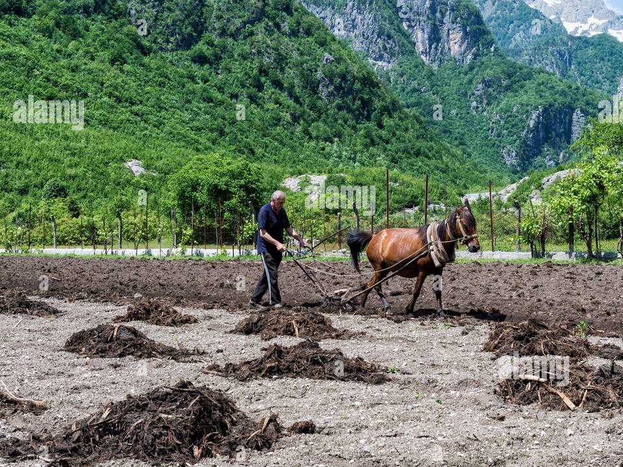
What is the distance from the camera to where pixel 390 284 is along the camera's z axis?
17.7 meters

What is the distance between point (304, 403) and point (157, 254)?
32581 millimetres

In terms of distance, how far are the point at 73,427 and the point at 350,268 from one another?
56.0 ft

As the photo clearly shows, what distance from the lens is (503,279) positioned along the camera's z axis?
1856 centimetres

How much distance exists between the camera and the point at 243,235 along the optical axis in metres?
36.4

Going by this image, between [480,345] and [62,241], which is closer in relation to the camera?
[480,345]

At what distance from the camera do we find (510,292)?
15.6m

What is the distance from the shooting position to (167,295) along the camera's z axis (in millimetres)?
17306

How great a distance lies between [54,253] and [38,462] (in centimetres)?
3896

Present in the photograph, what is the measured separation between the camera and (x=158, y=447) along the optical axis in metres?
5.58

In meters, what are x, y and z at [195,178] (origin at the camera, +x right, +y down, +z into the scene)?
(-11.08, -5.27, 62.87)

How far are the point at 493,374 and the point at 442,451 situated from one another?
291cm

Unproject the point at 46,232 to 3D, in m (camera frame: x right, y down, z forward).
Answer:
(-20.33, -0.08, 50.83)

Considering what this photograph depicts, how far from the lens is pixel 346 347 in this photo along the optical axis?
32.9 ft

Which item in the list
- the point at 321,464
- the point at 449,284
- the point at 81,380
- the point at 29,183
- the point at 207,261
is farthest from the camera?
the point at 29,183

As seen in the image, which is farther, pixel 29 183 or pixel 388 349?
pixel 29 183

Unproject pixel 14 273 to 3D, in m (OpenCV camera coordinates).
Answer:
(-10.97, 1.49, 24.52)

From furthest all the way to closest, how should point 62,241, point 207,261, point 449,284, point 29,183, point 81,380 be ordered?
point 29,183 → point 62,241 → point 207,261 → point 449,284 → point 81,380

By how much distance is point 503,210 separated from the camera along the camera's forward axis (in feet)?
111

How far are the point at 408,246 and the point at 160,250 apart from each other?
26.0 metres

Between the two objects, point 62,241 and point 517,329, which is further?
point 62,241

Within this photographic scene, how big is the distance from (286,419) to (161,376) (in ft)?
8.20

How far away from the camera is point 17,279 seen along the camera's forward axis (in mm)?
22619
